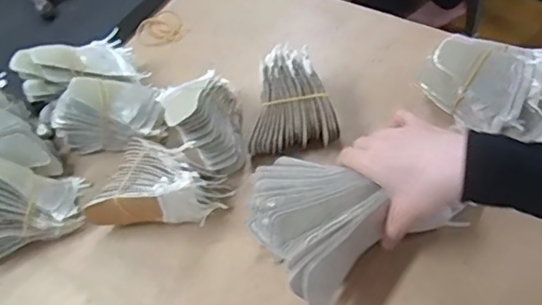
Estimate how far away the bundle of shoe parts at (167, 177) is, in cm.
54.7
